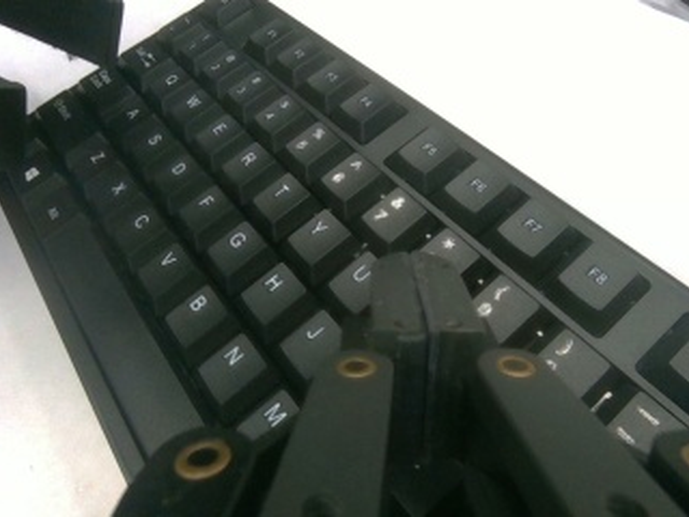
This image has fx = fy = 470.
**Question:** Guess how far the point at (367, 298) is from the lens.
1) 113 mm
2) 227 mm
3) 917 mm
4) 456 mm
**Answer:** 1) 113 mm

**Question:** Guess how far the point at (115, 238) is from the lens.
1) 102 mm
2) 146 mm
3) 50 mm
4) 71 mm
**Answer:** 2) 146 mm

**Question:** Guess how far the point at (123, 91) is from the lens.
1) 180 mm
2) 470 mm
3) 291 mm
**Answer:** 1) 180 mm

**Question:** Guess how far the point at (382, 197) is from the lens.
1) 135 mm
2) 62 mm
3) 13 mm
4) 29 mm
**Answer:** 1) 135 mm

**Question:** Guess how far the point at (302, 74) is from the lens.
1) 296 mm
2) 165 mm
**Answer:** 2) 165 mm

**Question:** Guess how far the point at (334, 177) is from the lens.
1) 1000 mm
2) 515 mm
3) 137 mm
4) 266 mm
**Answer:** 3) 137 mm

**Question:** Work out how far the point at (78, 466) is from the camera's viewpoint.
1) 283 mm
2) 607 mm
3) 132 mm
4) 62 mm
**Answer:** 3) 132 mm

